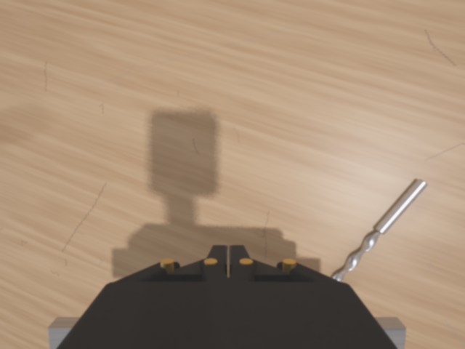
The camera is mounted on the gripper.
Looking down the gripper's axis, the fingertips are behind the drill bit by 0.8 cm.
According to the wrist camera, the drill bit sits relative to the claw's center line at 1.7 cm up.
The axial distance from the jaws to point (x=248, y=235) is 2.3 cm.
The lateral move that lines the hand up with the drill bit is 6.9 cm right.
